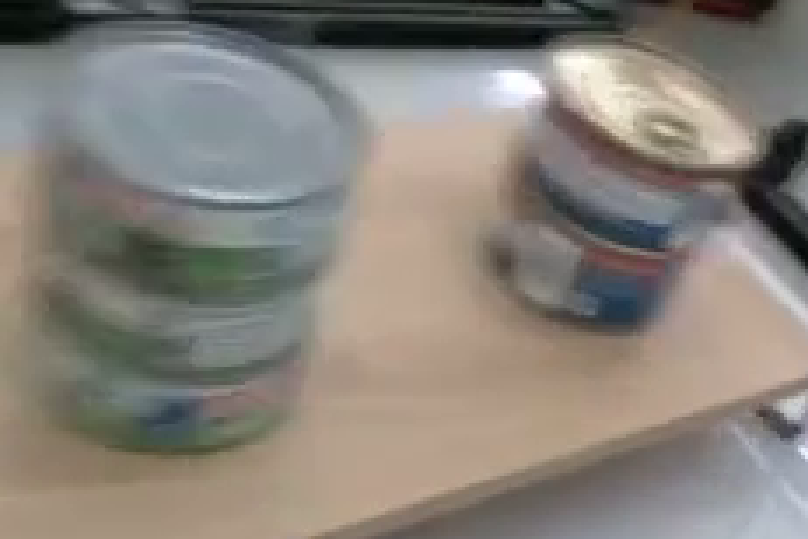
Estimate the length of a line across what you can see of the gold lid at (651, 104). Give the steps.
Real size ≈ 8.5 cm
Endpoints: (556, 47), (751, 164)
Size in pixels = sqrt((751 - 556)^2 + (164 - 47)^2) = 227 px
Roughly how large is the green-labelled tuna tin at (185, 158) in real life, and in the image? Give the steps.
Real size ≈ 7.2 cm
Endpoints: (57, 121), (345, 206)
Size in pixels = sqrt((345 - 57)^2 + (206 - 121)^2) = 300 px
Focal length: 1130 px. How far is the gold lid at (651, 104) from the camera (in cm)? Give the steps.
Depth = focal length * real size / size in pixels = 1130 * 8.5 / 227 = 42.3 cm
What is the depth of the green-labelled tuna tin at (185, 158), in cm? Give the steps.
Depth = focal length * real size / size in pixels = 1130 * 7.2 / 300 = 27.1 cm
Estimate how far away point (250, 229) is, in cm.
28.2
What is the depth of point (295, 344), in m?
0.331
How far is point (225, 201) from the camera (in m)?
0.273
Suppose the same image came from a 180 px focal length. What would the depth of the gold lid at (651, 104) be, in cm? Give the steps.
Depth = focal length * real size / size in pixels = 180 * 8.5 / 227 = 6.7 cm
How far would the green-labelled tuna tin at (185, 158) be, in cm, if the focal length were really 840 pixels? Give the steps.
Depth = focal length * real size / size in pixels = 840 * 7.2 / 300 = 20.2 cm
